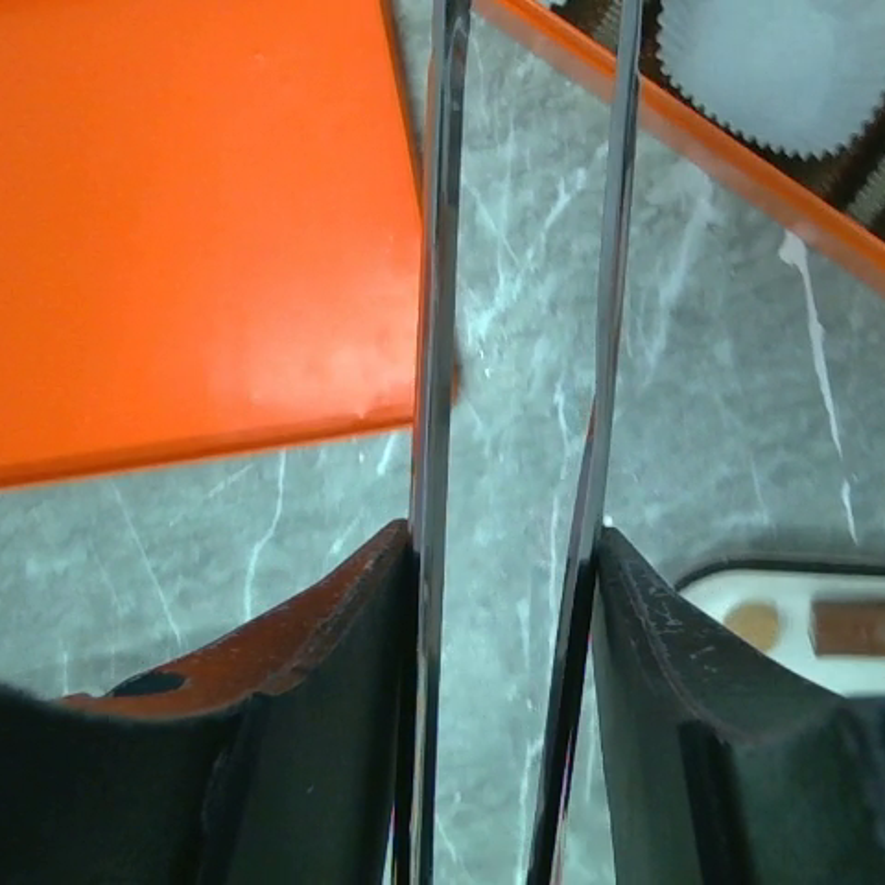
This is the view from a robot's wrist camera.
Query: If a hand at the photo's centre retreats from the tray at column 94, row 229, does it go left or right?
(A) right (B) left
Result: (A) right
Query: Which way should the tray at column 94, row 229 slide to reach the farther side edge of the photo, left or right?
(A) right (B) left
Result: (A) right
